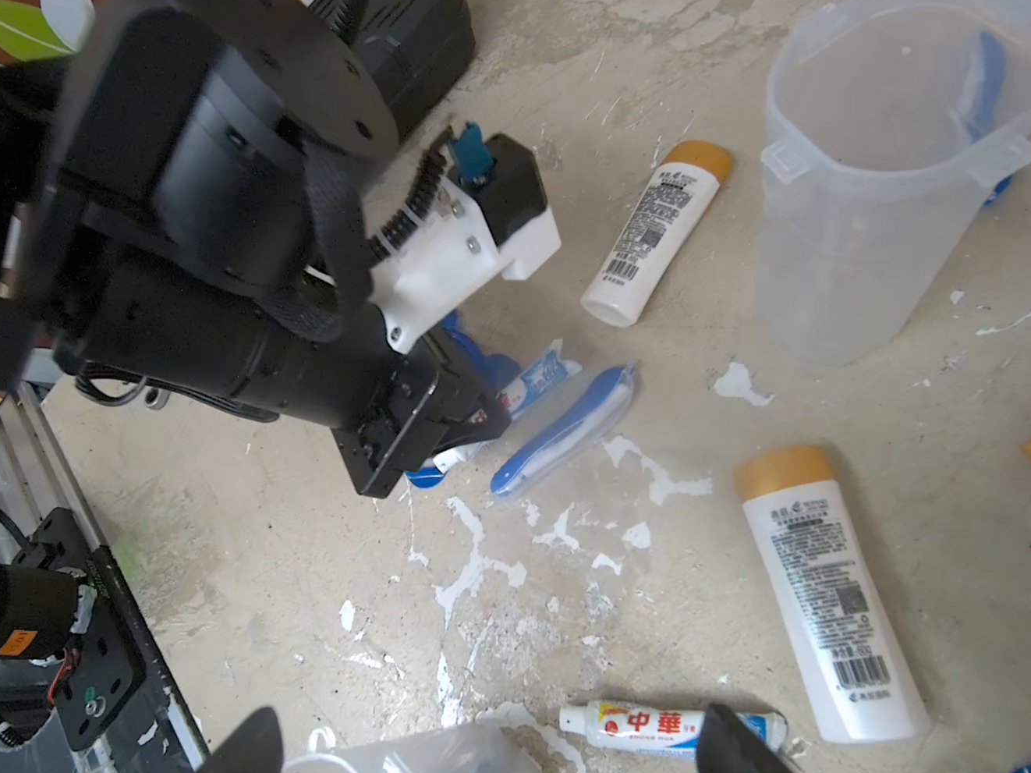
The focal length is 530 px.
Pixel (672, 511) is 0.00 m above the table.
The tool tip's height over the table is 0.20 m.
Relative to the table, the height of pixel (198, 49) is 0.25 m.
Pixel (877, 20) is 0.13 m above the table.
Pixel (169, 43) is 0.25 m above the table.
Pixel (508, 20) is 0.00 m above the table.
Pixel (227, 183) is 0.23 m above the table.
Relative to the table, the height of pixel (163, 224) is 0.23 m.
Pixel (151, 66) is 0.25 m above the table.
